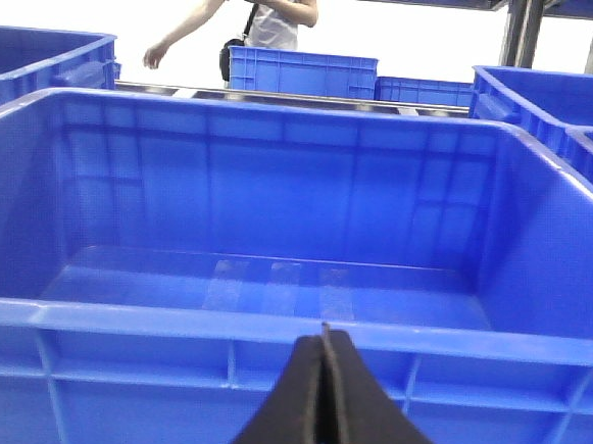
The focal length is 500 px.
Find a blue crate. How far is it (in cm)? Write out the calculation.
Location: (258, 68)
Edge pixels: (230, 67), (375, 78)
Apparent size = sqrt((375 - 230)**2 + (78 - 67)**2) = 145 px
True size ~ 32.8 cm
Distance = focal length * true size / apparent size = 500 * 32.8 / 145 = 113.1 cm
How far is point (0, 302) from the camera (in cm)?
18.0
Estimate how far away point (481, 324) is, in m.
0.43
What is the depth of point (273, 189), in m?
0.46
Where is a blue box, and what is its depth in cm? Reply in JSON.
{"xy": [25, 51], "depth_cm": 68.1}
